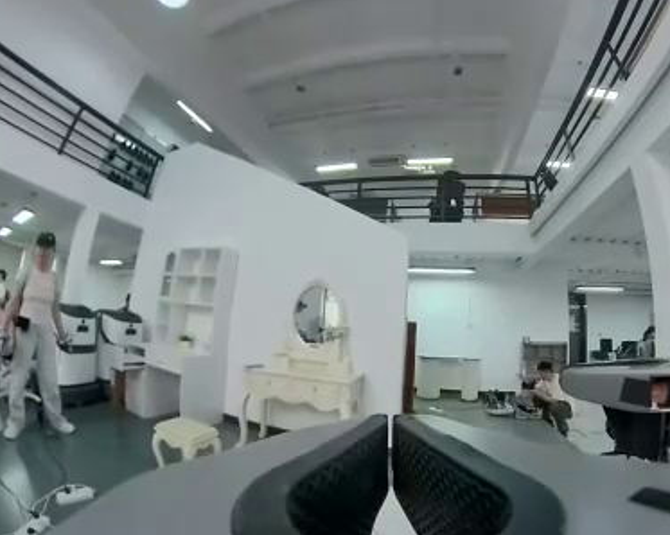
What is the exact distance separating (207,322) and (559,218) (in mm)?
4124

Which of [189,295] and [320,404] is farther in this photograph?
[189,295]

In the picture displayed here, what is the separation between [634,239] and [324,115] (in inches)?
262.87

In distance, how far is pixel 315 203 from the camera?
282.9cm

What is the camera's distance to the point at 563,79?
332.3 centimetres

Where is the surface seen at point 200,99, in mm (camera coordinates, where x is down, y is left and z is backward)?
(-3196, 2674, -4682)

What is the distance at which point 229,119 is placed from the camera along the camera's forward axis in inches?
211.71

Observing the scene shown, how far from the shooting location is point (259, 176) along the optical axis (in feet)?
10.46

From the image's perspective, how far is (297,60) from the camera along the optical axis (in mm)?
4738

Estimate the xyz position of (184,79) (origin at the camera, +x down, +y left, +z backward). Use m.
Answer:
(-3.382, 2.853, -4.257)

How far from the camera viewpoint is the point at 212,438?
5.043ft

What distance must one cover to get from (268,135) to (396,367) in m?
6.41

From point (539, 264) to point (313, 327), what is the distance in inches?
165.29

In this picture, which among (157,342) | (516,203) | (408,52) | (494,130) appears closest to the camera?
(157,342)

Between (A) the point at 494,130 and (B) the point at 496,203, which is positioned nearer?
(B) the point at 496,203

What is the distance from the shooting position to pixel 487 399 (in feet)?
11.49

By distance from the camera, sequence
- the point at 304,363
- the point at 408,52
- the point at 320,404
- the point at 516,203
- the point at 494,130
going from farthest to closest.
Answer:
the point at 494,130 → the point at 408,52 → the point at 516,203 → the point at 304,363 → the point at 320,404

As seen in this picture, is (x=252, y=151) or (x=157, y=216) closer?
(x=157, y=216)

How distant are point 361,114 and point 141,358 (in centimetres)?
610.8

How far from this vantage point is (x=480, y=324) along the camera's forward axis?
13.641ft

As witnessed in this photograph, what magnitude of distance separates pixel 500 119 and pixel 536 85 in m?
1.87

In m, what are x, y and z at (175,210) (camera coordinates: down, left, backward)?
(-0.787, 2.234, -3.609)

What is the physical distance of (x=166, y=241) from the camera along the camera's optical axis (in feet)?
11.60
